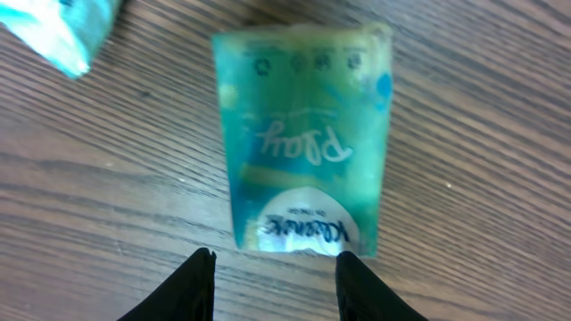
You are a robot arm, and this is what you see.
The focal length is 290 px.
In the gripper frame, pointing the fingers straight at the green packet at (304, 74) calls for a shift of 6mm to the right and 60mm up.
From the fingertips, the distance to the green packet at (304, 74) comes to 60mm.
